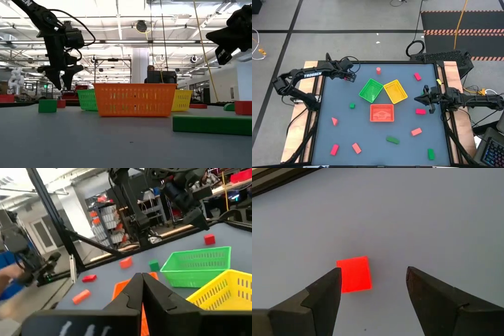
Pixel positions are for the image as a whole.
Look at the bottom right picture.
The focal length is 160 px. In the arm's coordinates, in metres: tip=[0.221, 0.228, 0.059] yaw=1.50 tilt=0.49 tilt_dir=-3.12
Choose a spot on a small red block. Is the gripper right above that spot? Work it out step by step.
Small red block: pixel (355, 275)
Going straight down, the gripper lands at: (372, 274)
Offset right in the image ≈ -0.016 m
Offset up in the image ≈ -0.001 m
Image right, in the arm's axes = (cos(yaw), sin(yaw)) = (cos(1.50), sin(1.50)) = (0.071, 0.997)
Image up, in the arm's axes = (-sin(yaw), cos(yaw)) = (-0.997, 0.071)
Move = offset right × image right + offset up × image up = -0.016 × (0.071, 0.997) + (-0.001) × (-0.997, 0.071) = (0.000, -0.016) m
Target = tip + move = (0.221, 0.228) + (0.000, -0.016) = (0.221, 0.212) m
Length of the move = √(0.000² + (-0.016)²) = 0.016 m
Lined up (within 0.02 m)? 0.016 < 0.02, so yes
